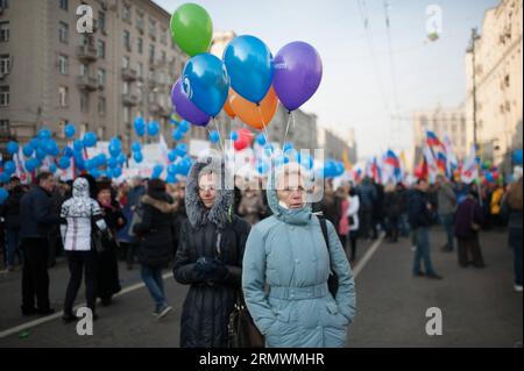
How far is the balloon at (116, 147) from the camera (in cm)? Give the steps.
Endpoints: (115, 137), (115, 156)
Physical span ≈ 37.3 cm
Span in pixels = 156 - 137 = 19 px
Focal length ≈ 450 px
Depth = focal length * physical span / span in pixels = 450 * 37.3 / 19 = 883.4 cm
